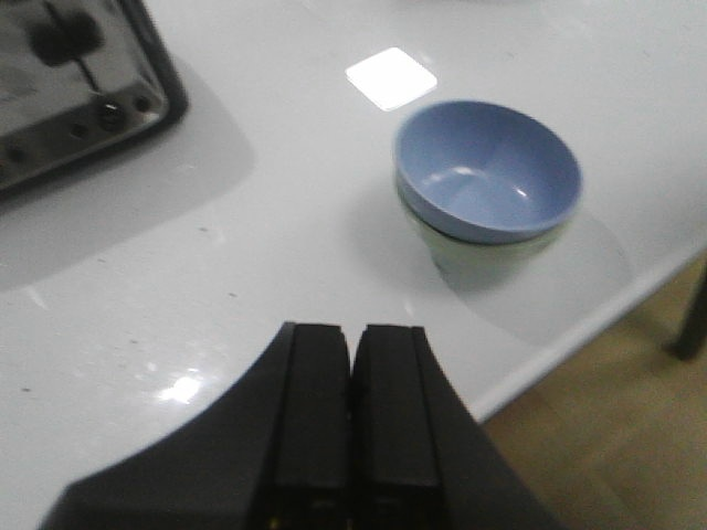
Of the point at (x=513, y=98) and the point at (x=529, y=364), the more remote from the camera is the point at (x=513, y=98).
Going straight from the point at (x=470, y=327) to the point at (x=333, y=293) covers 105 millimeters.
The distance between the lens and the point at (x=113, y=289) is 434 millimeters.
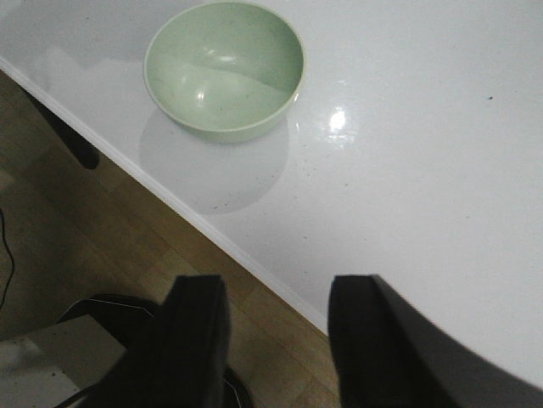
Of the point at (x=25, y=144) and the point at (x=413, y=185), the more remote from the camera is the point at (x=25, y=144).
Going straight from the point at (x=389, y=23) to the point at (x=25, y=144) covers 1196 millimeters.
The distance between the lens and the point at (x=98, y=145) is 388 millimeters.
